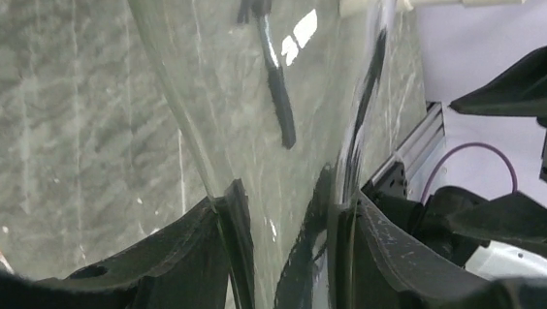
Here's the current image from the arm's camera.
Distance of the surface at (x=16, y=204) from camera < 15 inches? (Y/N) Y
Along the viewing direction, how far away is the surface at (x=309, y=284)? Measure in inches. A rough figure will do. It's 4 inches away.
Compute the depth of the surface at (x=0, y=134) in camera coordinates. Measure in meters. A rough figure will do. About 0.24 meters from the camera.
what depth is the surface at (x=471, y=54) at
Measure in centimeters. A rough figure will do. I'd say 66 centimeters.
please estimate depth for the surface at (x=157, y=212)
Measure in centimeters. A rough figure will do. 32 centimeters or so.
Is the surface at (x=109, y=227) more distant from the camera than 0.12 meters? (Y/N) Y
